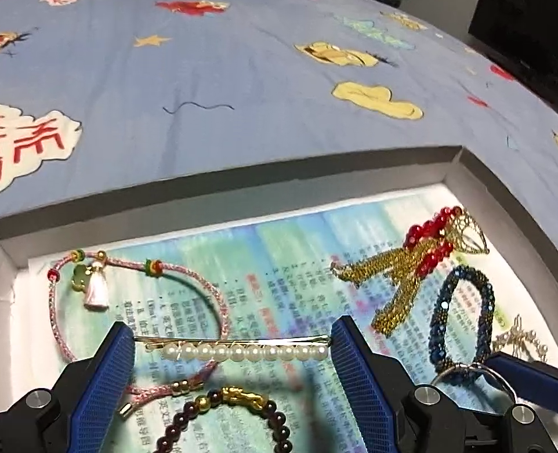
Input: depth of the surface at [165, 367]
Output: About 12.8 centimetres.
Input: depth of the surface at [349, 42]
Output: About 50.8 centimetres.
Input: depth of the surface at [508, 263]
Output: About 20.5 centimetres.
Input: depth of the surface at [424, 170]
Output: About 22.8 centimetres.
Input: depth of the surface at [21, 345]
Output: About 11.7 centimetres.
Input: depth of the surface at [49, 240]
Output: About 14.1 centimetres.
